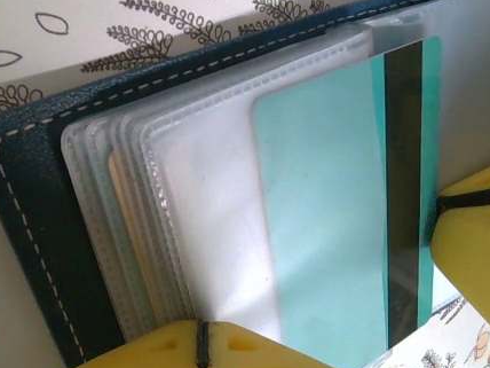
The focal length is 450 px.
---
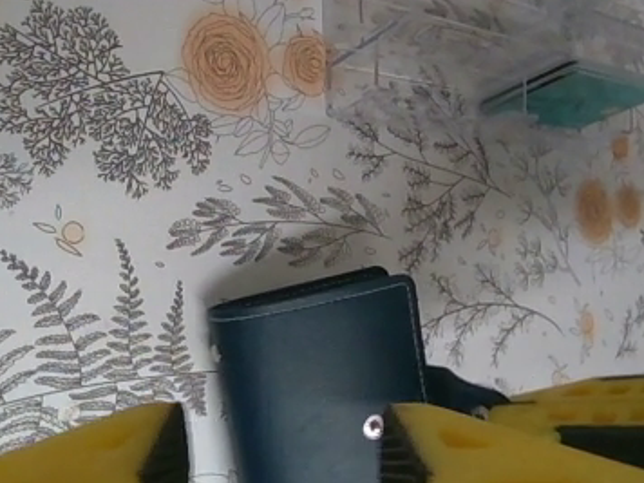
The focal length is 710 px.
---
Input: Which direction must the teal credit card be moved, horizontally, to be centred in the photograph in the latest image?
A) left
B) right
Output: A
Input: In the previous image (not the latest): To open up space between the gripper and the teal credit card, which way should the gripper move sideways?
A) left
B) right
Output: A
